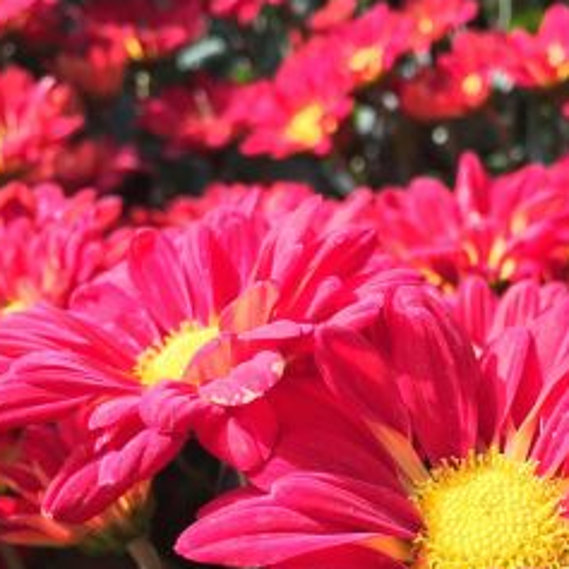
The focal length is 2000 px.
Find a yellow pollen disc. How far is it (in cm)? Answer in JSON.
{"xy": [488, 519], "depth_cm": 22.0}
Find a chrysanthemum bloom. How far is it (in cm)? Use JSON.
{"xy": [500, 524], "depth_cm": 21.9}
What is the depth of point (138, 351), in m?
0.246
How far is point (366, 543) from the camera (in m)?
0.209
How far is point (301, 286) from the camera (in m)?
0.232
